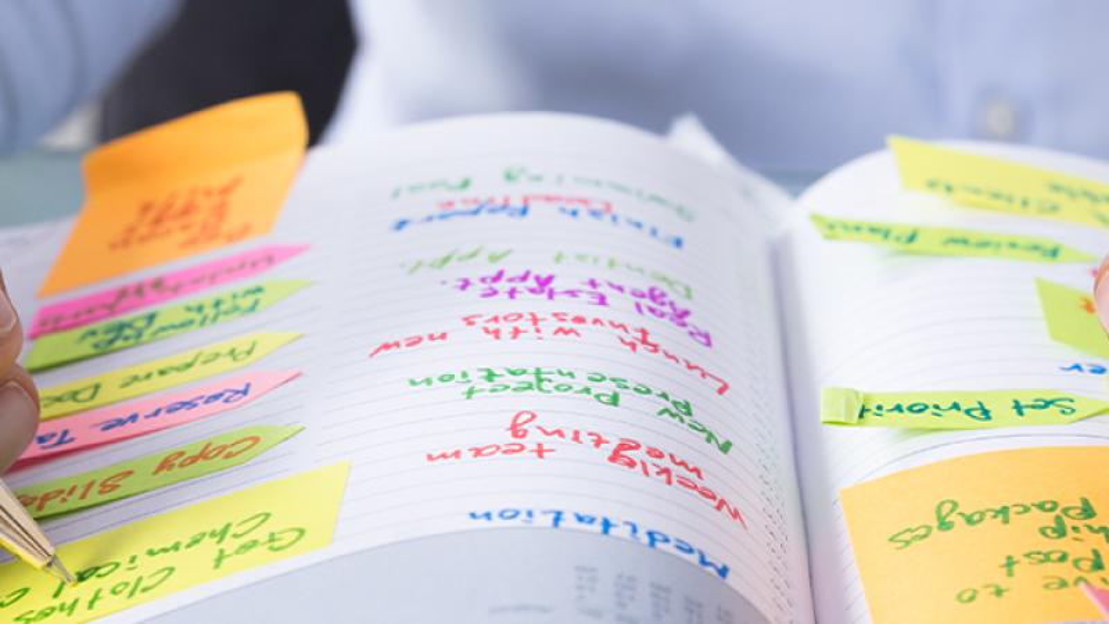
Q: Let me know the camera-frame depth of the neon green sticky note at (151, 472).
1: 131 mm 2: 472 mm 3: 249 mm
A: 3
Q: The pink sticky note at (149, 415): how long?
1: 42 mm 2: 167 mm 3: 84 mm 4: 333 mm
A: 1
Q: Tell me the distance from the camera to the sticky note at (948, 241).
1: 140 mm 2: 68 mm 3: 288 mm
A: 3
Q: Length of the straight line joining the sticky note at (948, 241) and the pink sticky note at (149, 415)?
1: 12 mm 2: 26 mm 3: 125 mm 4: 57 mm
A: 3
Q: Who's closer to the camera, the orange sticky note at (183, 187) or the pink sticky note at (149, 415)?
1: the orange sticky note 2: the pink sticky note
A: 2
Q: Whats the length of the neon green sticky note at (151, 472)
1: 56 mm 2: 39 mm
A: 2
